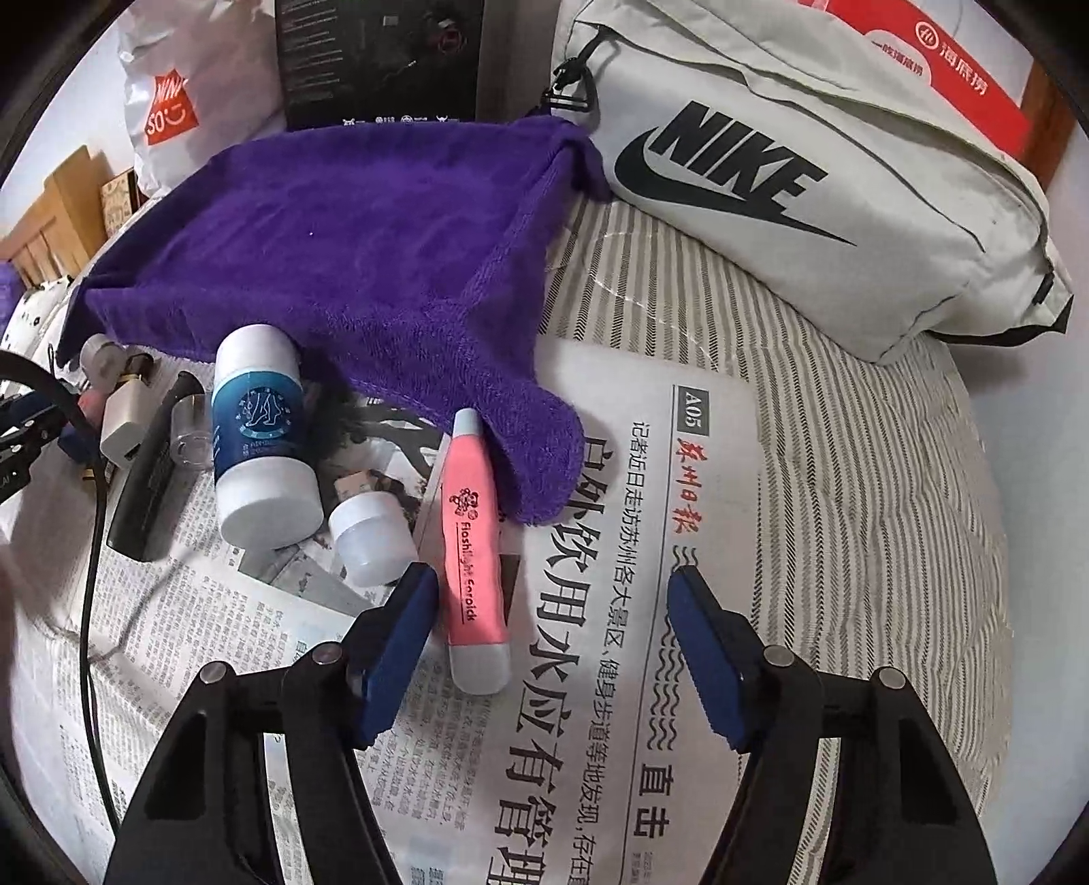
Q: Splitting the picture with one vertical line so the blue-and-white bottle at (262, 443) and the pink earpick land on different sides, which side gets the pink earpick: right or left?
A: Right
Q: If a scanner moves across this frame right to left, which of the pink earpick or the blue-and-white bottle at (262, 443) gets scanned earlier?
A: The pink earpick
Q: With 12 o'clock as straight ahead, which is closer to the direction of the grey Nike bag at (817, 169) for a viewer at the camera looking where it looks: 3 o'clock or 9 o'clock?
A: 3 o'clock
